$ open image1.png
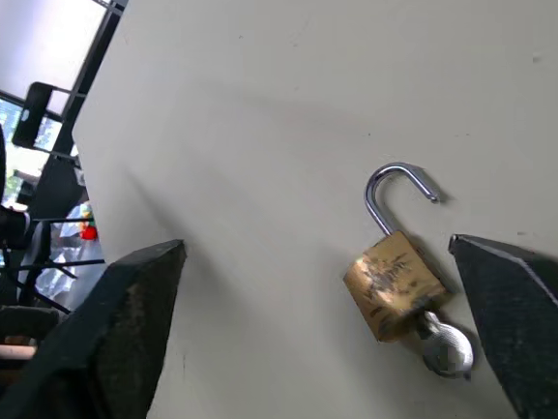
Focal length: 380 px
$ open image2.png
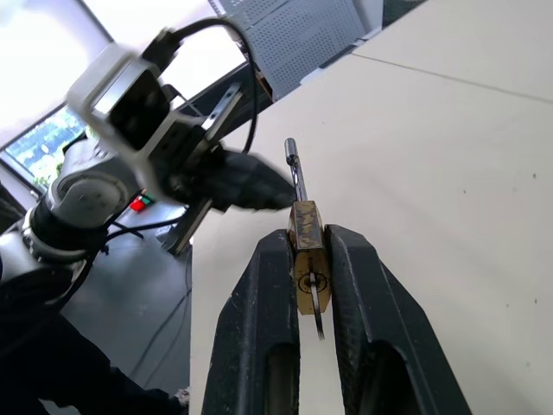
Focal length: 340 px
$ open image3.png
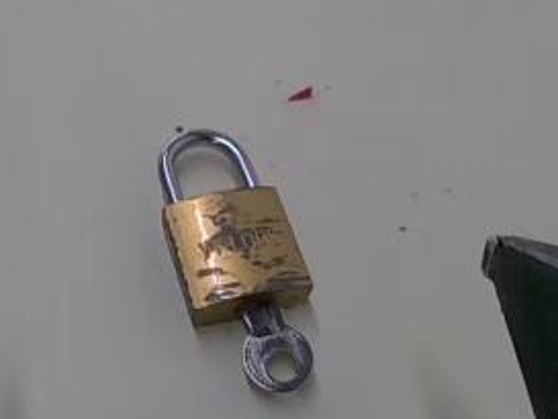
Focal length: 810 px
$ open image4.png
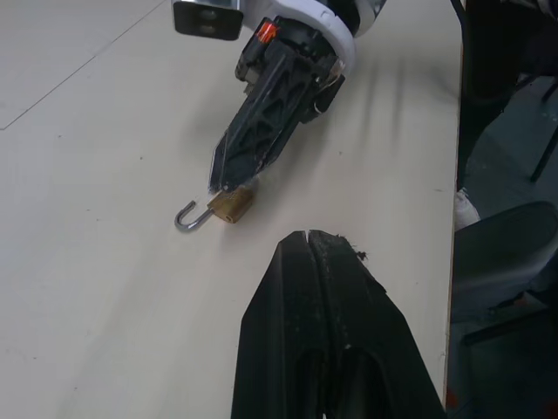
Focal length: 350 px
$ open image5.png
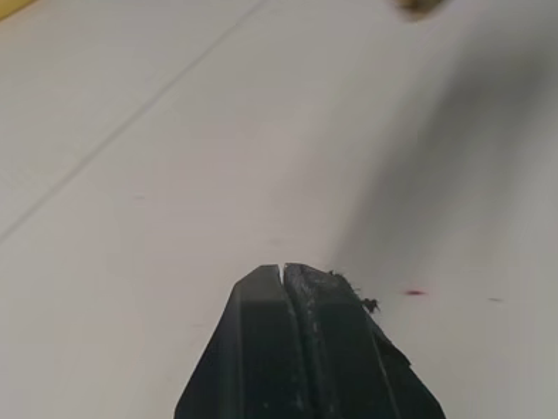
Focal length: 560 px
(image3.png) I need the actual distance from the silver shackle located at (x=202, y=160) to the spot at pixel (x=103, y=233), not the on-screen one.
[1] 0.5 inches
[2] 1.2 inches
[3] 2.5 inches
2
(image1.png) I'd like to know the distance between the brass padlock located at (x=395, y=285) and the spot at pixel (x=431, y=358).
0.8 inches
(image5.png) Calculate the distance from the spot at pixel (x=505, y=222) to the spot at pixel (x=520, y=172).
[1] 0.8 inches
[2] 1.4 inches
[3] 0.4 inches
2
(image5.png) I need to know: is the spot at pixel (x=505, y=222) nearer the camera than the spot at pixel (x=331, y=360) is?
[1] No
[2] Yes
1
